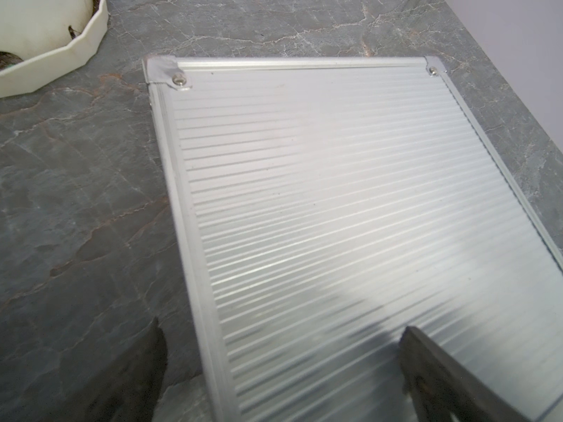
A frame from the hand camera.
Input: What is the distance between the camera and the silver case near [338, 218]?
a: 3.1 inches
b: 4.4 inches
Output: b
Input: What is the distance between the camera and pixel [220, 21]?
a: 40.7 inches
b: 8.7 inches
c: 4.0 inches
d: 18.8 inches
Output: b
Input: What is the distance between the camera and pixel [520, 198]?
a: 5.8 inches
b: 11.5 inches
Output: a
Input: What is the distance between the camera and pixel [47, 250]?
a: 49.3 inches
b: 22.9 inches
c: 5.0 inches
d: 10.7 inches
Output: c
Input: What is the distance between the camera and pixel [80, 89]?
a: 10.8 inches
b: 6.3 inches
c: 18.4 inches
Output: b
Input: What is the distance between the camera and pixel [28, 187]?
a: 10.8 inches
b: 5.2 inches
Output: b
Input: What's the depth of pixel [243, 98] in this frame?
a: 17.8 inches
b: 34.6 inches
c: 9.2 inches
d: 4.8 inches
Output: d
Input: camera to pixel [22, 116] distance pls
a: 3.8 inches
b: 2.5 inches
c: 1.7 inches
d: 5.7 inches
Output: d
